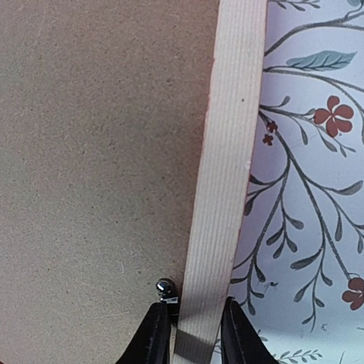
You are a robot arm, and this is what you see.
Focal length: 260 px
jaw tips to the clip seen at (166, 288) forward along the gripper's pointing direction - 0.3 inches.
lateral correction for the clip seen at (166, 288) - Left.
